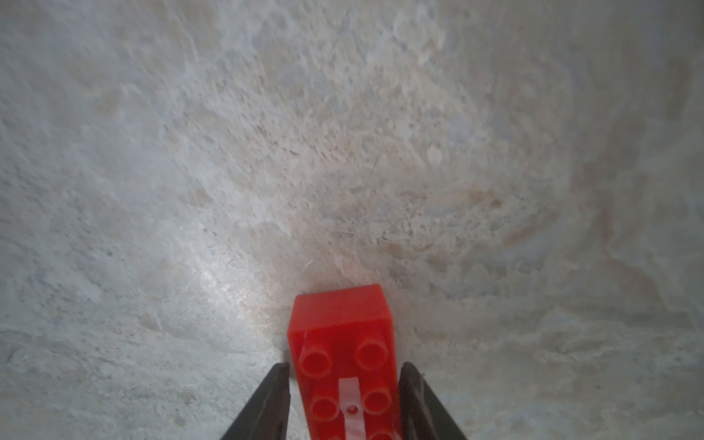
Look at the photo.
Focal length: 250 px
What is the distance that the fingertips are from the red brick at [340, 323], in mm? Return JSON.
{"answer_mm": 34}

